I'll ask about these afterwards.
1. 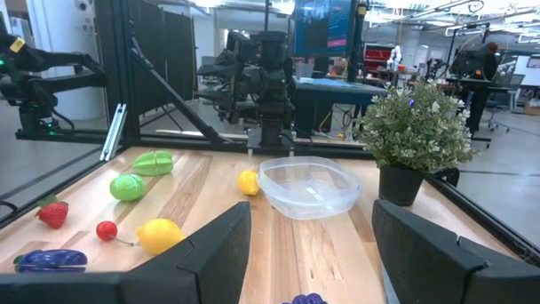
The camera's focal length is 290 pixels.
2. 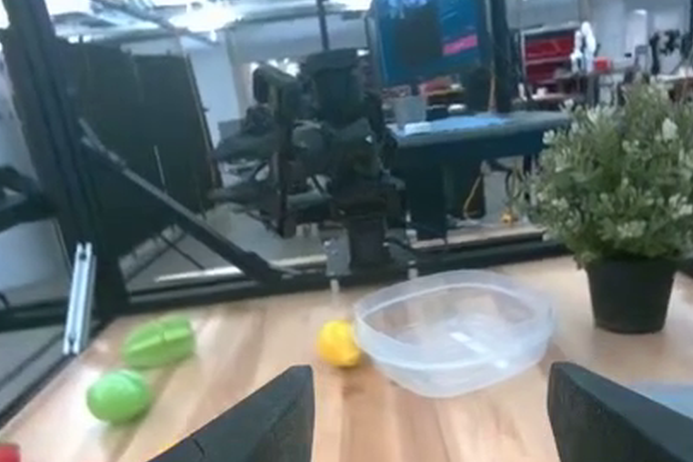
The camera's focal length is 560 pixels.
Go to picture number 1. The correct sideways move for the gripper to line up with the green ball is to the left.
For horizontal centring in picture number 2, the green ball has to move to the right.
